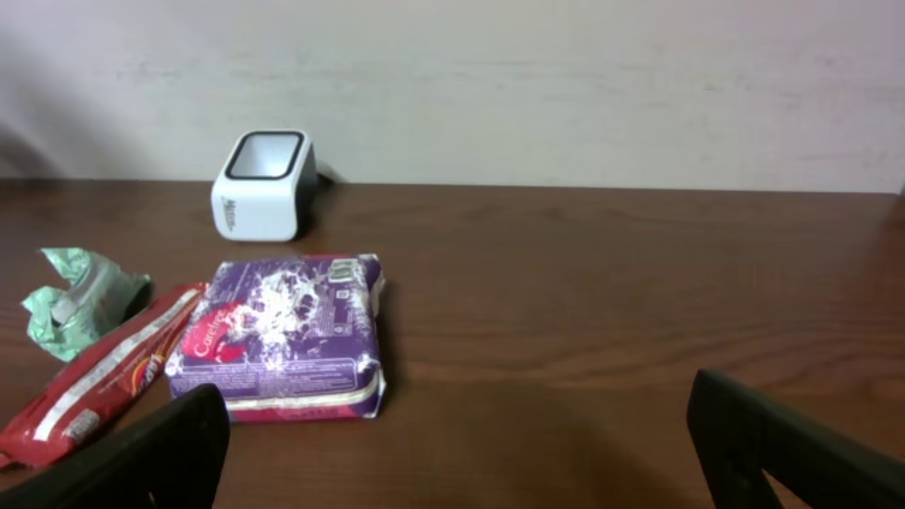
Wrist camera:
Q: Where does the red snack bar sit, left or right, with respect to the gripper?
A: Left
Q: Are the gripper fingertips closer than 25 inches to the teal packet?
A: Yes
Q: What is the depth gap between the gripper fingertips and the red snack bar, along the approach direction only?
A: 6.3 inches
